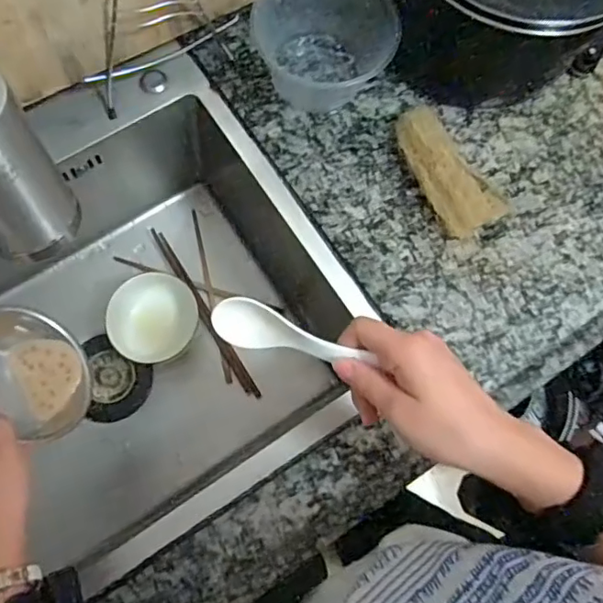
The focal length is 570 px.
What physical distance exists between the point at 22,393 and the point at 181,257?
0.944 ft

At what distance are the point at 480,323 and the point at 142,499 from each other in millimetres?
436

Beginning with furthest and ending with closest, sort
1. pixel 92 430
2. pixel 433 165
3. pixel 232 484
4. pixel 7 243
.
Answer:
pixel 92 430 > pixel 433 165 > pixel 232 484 > pixel 7 243

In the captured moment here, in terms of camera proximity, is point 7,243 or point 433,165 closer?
point 7,243

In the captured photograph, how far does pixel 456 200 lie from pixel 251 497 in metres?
0.335

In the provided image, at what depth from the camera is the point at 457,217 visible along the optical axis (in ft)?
1.844

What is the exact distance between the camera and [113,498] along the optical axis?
676mm

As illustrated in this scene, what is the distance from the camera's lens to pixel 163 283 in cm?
69.5

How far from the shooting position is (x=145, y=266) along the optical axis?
2.452 feet

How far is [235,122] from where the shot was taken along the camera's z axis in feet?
1.949

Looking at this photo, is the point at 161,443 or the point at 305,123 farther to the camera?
the point at 161,443

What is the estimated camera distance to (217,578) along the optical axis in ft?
1.605

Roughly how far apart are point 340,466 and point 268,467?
0.064m

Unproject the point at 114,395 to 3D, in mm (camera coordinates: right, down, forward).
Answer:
(-240, 119, 723)

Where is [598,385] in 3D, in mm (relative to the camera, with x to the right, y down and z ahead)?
(546, 151, 1118)

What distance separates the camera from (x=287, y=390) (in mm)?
718

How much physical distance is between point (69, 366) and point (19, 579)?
0.215m

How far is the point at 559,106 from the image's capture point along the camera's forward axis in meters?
0.616

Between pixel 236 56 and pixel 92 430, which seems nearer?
pixel 236 56

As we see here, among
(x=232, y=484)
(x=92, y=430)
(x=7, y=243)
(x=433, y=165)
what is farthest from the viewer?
(x=92, y=430)

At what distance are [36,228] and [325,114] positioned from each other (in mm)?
370

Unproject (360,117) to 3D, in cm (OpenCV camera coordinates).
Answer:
(6.1, -19.6, 60.3)

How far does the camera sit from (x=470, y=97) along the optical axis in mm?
614
